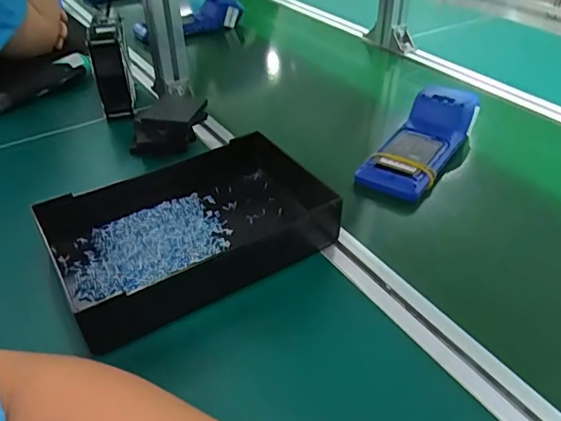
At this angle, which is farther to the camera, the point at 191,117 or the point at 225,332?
the point at 191,117

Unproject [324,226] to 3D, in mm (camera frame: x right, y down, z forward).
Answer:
(42, 15, 480)

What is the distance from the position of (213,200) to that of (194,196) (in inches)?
0.89

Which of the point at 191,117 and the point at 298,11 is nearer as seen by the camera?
the point at 191,117

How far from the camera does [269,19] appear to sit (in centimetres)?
178.7

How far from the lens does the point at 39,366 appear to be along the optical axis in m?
0.301

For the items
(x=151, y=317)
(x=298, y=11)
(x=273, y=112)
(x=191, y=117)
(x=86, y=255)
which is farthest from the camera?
(x=298, y=11)

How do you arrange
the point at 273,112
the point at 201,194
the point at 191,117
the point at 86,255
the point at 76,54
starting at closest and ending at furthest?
the point at 86,255 → the point at 201,194 → the point at 191,117 → the point at 76,54 → the point at 273,112

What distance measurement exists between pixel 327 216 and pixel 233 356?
156 millimetres

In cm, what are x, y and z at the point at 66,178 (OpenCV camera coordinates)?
(-29.1, -4.4, 68.0)

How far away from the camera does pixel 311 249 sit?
0.487 m

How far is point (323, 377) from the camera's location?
408 mm

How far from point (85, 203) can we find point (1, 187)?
0.230 m

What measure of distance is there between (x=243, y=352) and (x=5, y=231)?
45.5 cm

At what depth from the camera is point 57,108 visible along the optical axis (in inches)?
30.06

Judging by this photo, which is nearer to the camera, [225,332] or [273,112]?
[225,332]

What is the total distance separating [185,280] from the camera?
0.415 m

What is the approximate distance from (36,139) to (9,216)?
0.111 metres

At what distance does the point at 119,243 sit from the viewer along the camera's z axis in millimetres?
502

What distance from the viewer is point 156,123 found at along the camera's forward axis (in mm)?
627

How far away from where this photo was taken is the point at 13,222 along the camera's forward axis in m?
0.679

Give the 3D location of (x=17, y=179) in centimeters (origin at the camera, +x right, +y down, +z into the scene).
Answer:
(-34.5, -4.0, 65.6)

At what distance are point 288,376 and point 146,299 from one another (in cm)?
13.2
